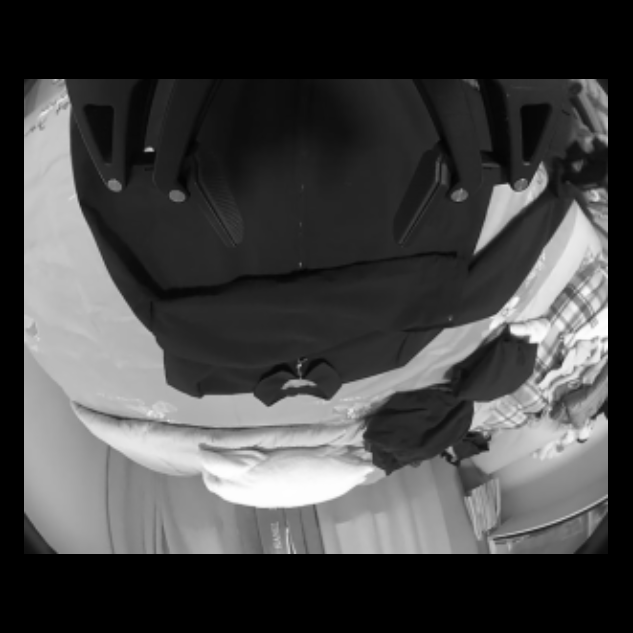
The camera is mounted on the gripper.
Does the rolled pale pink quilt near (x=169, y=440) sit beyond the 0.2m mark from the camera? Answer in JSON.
{"answer": true}
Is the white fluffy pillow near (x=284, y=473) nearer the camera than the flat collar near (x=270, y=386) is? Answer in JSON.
{"answer": false}
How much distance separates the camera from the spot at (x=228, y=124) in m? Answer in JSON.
{"answer_m": 0.136}
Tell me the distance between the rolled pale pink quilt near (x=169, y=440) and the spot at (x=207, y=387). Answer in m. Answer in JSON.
{"answer_m": 0.360}
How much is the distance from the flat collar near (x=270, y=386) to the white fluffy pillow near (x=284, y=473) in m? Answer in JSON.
{"answer_m": 0.330}
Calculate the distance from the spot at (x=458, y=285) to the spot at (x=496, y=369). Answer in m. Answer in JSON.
{"answer_m": 0.346}
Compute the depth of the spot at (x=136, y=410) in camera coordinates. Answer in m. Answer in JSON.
{"answer_m": 0.469}
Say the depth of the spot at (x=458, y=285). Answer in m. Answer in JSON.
{"answer_m": 0.282}
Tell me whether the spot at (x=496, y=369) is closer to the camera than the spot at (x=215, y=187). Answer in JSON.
{"answer": false}
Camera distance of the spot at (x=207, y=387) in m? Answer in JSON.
{"answer_m": 0.381}
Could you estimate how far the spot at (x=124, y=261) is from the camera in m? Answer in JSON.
{"answer_m": 0.177}
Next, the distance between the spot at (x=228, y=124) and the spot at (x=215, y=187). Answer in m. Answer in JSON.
{"answer_m": 0.126}
